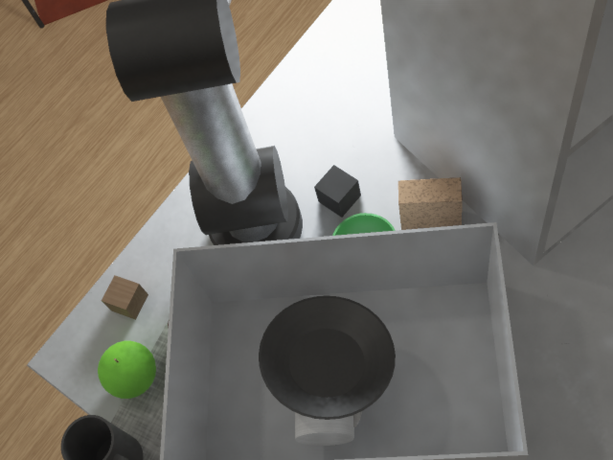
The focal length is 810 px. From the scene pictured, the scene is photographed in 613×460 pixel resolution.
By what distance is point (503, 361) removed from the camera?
36.97 inches

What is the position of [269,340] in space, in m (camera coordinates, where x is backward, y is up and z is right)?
(-0.951, -0.129, -0.043)

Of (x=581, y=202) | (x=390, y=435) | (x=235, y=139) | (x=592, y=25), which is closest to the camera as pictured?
(x=592, y=25)

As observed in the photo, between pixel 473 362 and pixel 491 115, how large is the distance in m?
0.32

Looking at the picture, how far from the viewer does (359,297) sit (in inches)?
42.88

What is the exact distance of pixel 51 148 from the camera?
2.35 m

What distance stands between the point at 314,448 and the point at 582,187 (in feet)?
1.64

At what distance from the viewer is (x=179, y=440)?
3.028 ft

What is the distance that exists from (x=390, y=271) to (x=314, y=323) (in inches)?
5.02

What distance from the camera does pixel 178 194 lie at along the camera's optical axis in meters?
1.21

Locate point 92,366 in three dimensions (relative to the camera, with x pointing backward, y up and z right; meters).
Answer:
(-1.110, -0.186, -0.292)

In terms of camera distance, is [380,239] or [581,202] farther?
[581,202]

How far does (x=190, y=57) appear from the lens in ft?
2.55

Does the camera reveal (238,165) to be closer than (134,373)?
Yes

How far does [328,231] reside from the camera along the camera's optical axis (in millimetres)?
1147

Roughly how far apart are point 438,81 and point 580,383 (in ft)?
1.34

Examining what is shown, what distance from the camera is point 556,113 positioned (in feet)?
2.56
